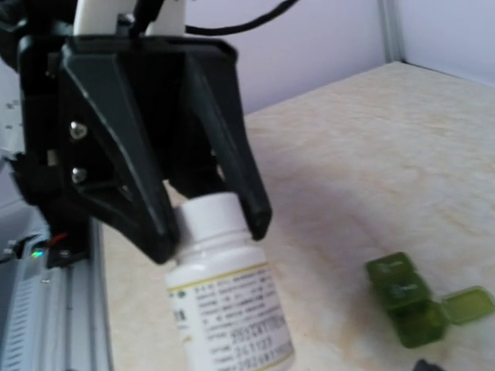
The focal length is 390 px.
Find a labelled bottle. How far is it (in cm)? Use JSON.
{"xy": [233, 310], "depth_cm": 10.7}
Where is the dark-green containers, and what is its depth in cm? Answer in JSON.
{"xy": [409, 300], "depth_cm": 29.4}
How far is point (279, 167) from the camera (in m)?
0.580
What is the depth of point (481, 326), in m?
0.277
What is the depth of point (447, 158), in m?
0.485
